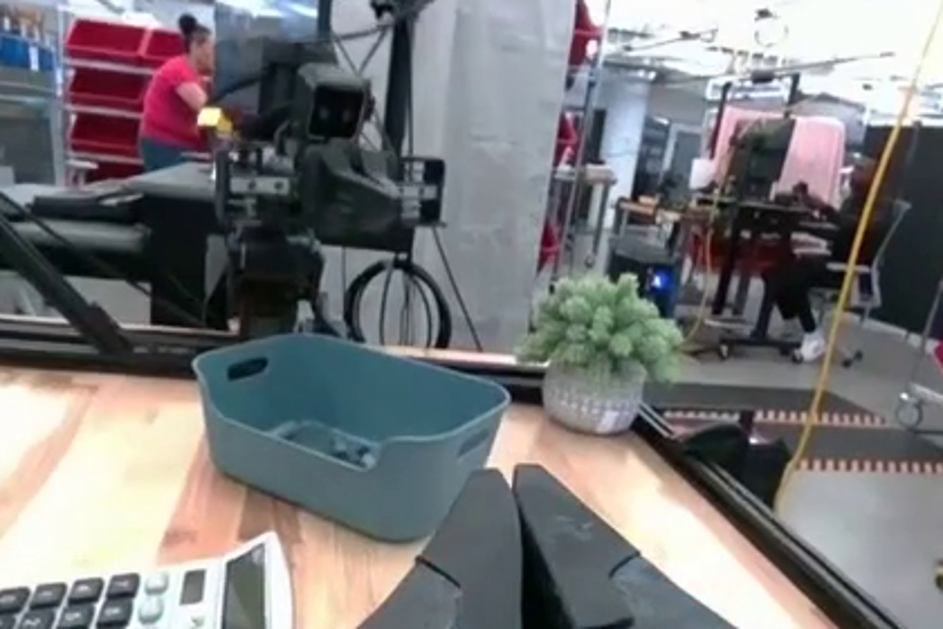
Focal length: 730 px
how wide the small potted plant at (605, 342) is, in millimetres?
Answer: 137 mm
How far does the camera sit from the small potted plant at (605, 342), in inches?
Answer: 25.2 in
